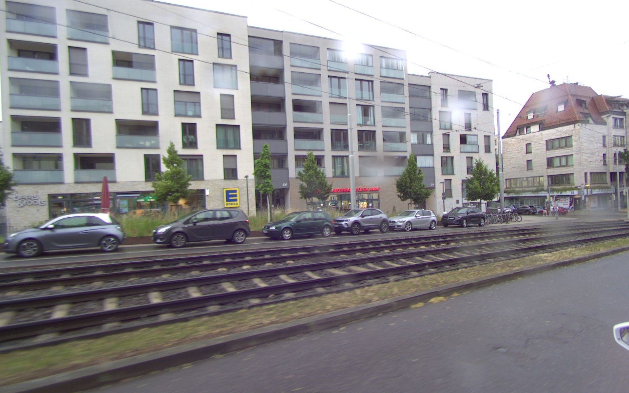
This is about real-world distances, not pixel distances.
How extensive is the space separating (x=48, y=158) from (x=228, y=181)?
49.4ft

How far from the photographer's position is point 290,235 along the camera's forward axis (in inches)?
681

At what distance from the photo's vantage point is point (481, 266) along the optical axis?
7203 mm

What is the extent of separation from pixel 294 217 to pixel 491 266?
11.0m

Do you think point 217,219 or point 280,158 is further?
point 280,158

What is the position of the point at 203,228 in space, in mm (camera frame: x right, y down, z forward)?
(-4975, 1265, 14150)

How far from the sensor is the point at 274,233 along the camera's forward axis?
16568 mm

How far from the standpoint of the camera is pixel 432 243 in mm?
12348

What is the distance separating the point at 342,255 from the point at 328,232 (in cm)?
884

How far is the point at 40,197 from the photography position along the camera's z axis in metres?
25.8

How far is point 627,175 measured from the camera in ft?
180

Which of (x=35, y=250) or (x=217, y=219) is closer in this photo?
(x=35, y=250)

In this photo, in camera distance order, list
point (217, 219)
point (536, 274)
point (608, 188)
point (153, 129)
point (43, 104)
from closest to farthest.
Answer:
point (536, 274), point (217, 219), point (43, 104), point (153, 129), point (608, 188)

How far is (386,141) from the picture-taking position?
1522 inches

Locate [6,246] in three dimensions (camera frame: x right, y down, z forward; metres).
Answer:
(-10.59, 1.56, 10.99)

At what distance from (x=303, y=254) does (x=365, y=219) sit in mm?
10821

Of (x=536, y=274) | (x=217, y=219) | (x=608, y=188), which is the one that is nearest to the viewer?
(x=536, y=274)

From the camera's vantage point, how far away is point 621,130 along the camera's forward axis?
59847 millimetres

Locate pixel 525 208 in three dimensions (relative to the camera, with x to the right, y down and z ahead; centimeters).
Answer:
(3784, 170, 5840)

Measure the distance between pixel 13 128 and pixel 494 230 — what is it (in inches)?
1386

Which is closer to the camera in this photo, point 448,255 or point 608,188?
point 448,255

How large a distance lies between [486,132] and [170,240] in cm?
4493

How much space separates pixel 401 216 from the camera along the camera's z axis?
2200cm
